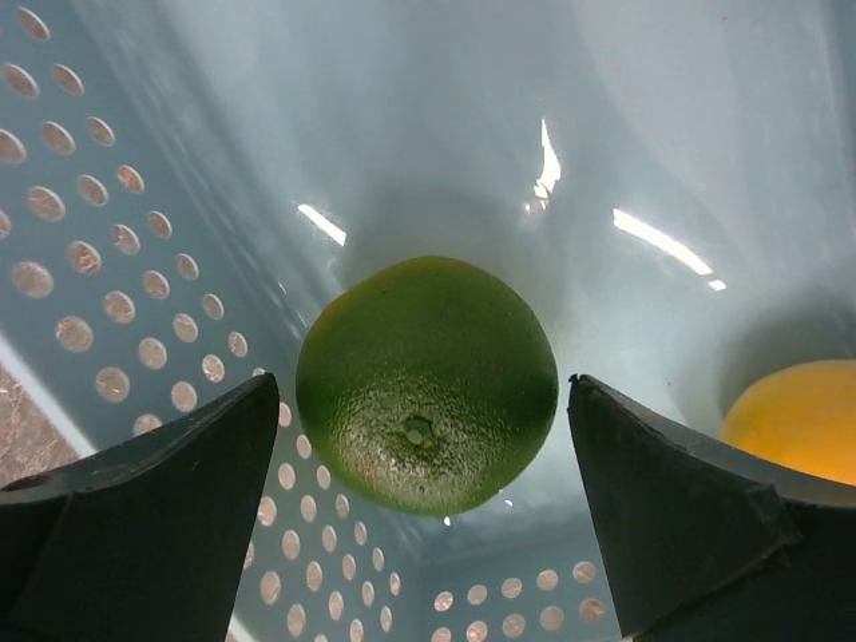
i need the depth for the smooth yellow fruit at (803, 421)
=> 136 mm
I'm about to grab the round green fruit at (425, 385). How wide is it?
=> 71 mm
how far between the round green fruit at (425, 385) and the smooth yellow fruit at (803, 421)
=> 100 mm
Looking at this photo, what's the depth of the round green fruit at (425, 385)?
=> 130 mm
